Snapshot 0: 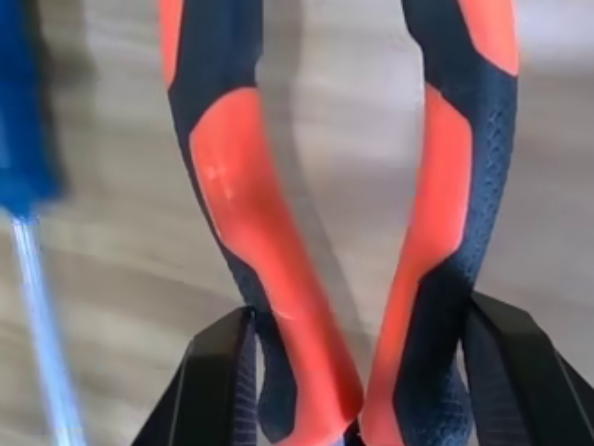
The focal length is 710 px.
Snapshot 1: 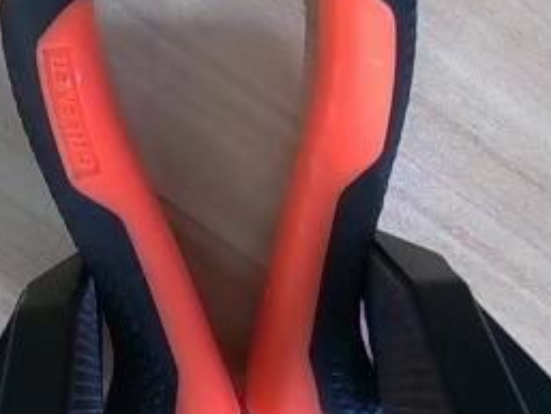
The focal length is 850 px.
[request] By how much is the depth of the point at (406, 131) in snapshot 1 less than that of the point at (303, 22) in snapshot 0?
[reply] 2 cm
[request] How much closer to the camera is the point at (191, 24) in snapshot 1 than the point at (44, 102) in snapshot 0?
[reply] 5 cm
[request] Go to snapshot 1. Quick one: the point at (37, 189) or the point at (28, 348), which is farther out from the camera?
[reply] the point at (37, 189)
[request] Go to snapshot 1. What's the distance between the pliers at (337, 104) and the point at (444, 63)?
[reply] ~2 cm
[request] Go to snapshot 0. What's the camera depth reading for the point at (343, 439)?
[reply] ~13 cm
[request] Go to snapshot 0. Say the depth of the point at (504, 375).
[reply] ~10 cm
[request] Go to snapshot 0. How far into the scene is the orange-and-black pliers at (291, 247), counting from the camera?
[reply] ~12 cm
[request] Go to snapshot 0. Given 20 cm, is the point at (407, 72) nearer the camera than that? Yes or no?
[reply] yes
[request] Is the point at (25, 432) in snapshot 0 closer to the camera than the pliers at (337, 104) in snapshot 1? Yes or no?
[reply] no
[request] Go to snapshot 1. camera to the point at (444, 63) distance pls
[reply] ~13 cm
